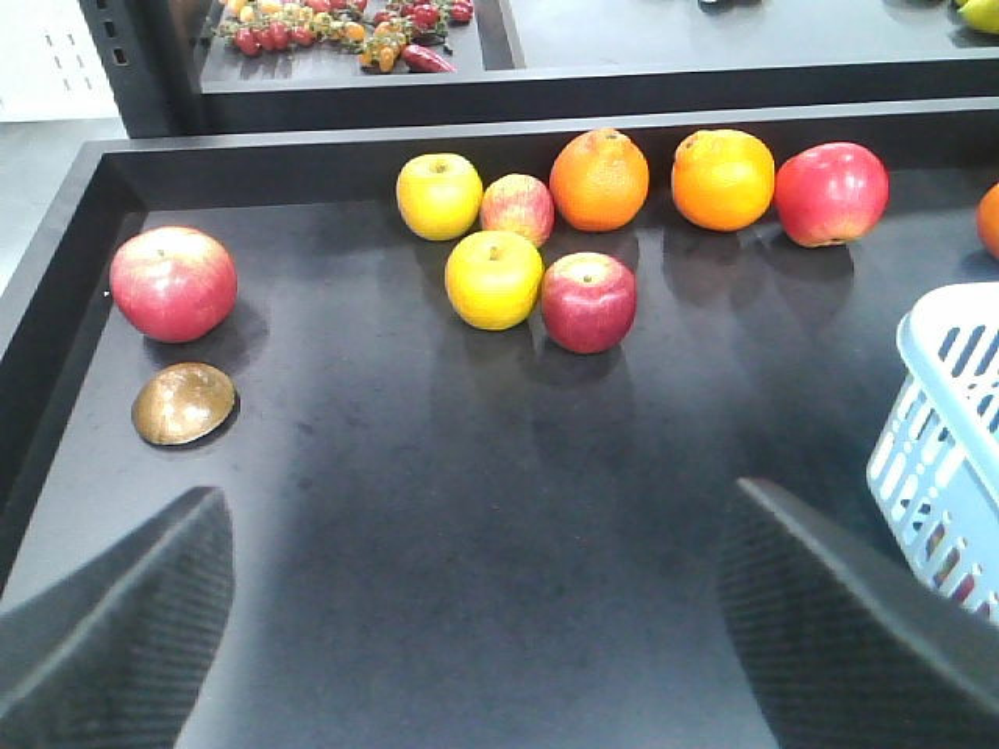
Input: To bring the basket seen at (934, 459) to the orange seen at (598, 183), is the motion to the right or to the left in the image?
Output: left
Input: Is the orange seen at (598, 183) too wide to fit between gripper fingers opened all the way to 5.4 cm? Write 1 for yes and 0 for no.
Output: 1
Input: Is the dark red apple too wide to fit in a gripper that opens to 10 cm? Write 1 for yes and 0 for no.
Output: 0
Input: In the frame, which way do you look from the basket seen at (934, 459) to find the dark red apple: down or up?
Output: up
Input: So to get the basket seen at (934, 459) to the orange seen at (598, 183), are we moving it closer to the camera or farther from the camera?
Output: farther
